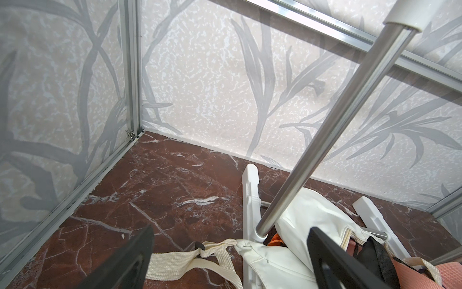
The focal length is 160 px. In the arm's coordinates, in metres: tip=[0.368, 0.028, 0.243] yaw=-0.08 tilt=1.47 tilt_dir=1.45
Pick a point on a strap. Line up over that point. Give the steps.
Strap: at (169, 265)
Where the gripper would land: below the picture
Offset right in the picture ≈ -0.033 m
Offset up in the picture ≈ 0.061 m
Picture right, in the arm's axes = (cos(yaw), sin(yaw)) = (cos(-0.08), sin(-0.08)) = (0.997, -0.080)
Picture up, in the arm's axes = (-sin(yaw), cos(yaw)) = (0.080, 0.997)
Move = offset right × picture right + offset up × picture up = -0.033 × (0.997, -0.080) + 0.061 × (0.080, 0.997) = (-0.028, 0.063) m
Target = tip + move = (0.368, 0.028) + (-0.028, 0.063) = (0.340, 0.091) m
Length of the move = √((-0.028)² + 0.063²) = 0.069 m
Already lined up (within 0.02 m)? 0.069 ≥ 0.02, so no
